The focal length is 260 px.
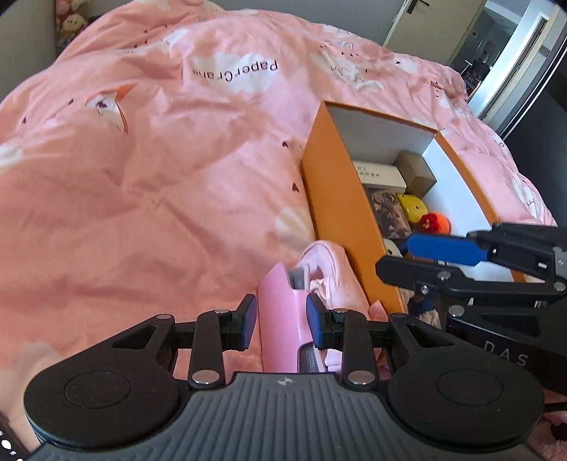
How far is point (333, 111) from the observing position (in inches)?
12.58

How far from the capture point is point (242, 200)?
0.293m

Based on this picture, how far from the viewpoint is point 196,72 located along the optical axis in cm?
40.9

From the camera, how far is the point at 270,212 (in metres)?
0.296

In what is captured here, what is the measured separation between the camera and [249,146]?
14.36 inches

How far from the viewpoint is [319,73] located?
52.6cm

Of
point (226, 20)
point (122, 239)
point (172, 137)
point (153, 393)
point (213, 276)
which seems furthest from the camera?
point (226, 20)

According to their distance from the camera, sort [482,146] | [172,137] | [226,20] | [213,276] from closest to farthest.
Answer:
[213,276] → [172,137] → [226,20] → [482,146]

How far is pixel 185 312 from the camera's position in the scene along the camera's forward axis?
223mm

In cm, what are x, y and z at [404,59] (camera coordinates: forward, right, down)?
(91.6, 55.0, -80.7)

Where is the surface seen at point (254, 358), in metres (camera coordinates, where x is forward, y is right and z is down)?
(0.219, -0.026, 0.109)

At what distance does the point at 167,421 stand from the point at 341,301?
16.7 cm

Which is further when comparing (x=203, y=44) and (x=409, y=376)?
(x=203, y=44)

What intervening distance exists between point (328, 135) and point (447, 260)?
19.8 cm

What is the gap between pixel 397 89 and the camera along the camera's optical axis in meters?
0.693

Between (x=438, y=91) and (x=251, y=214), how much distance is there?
3.232 feet

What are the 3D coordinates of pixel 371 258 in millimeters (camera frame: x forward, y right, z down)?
(205, 71, 18)

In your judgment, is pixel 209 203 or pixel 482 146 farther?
pixel 482 146

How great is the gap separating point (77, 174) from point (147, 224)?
0.308ft

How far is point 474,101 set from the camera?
245.8 centimetres

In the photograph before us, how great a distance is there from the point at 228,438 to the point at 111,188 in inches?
10.80

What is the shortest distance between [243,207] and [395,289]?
0.599 feet

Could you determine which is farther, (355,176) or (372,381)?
(355,176)
